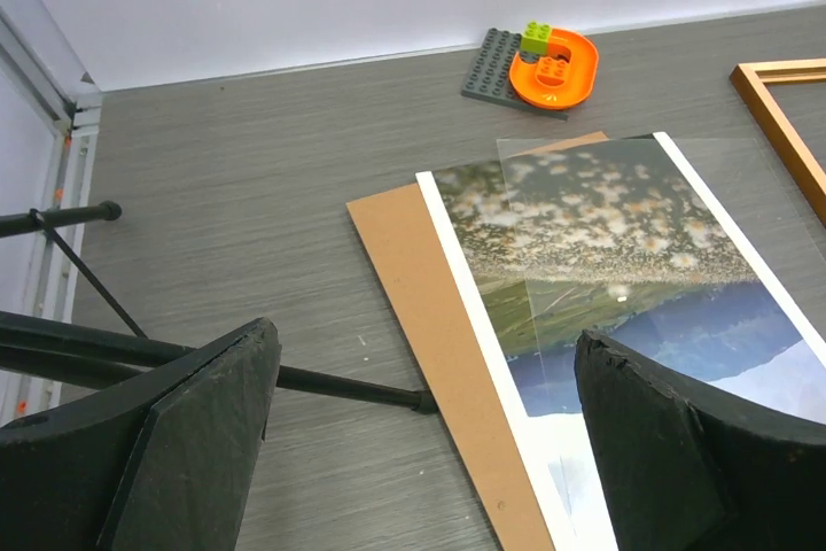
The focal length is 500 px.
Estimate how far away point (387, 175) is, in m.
0.513
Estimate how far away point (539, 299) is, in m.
0.442
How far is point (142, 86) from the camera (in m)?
0.599
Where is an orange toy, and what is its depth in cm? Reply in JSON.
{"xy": [553, 80], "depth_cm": 56.6}
